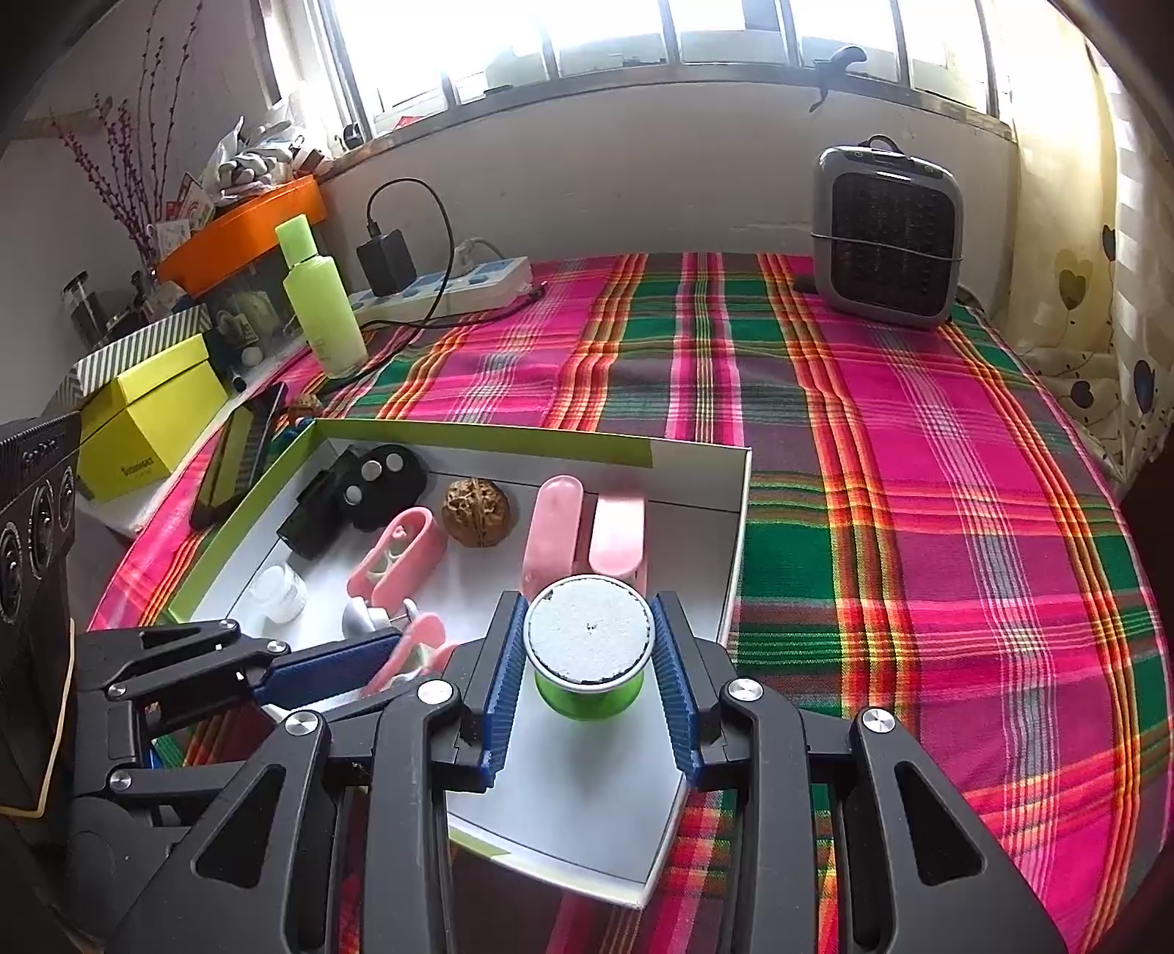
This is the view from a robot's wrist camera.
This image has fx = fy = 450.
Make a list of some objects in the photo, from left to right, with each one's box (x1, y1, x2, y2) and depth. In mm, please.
- shallow white box: [168, 420, 751, 908], 111 mm
- black smartphone: [189, 382, 287, 531], 280 mm
- light green bottle: [275, 214, 368, 378], 307 mm
- black plastic object: [277, 450, 359, 561], 201 mm
- black plastic object: [340, 444, 427, 532], 205 mm
- white power strip: [350, 257, 532, 326], 367 mm
- black power adapter: [357, 219, 417, 296], 392 mm
- gray portable heater: [812, 136, 963, 328], 219 mm

